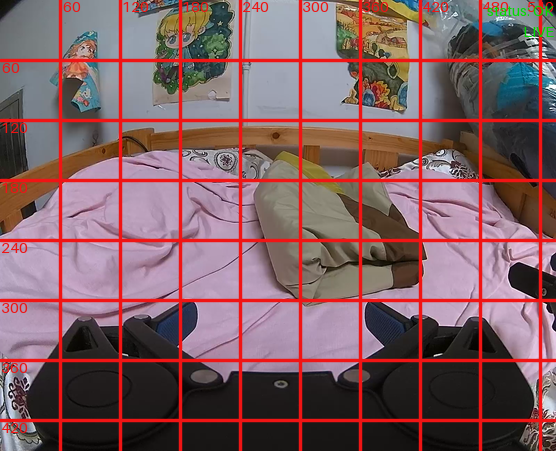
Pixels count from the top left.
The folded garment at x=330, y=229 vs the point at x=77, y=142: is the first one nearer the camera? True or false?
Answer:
true
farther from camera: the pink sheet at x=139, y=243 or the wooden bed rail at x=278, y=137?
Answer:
wooden bed rail
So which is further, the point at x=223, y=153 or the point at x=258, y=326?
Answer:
point at x=223, y=153
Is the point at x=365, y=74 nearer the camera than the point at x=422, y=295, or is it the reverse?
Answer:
point at x=422, y=295
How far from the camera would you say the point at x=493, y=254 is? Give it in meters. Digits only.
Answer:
0.400
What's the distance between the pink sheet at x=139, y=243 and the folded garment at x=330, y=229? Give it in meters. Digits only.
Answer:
0.275
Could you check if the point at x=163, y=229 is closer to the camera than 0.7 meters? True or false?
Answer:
true
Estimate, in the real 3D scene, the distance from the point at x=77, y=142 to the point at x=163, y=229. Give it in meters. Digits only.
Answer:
0.746
